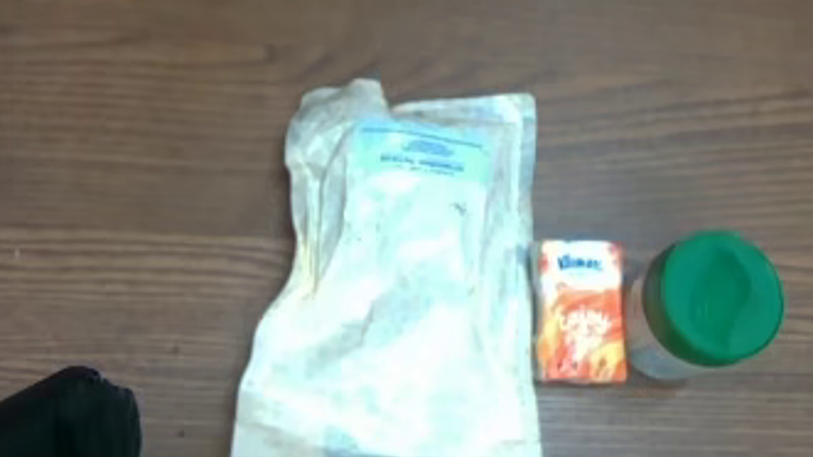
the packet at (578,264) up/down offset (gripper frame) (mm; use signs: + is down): 186
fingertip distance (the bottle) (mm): 317
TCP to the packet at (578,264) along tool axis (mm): 294
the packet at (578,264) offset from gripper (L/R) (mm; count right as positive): 42
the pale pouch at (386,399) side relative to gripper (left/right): left
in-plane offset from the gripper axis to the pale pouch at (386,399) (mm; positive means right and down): (-58, 225)
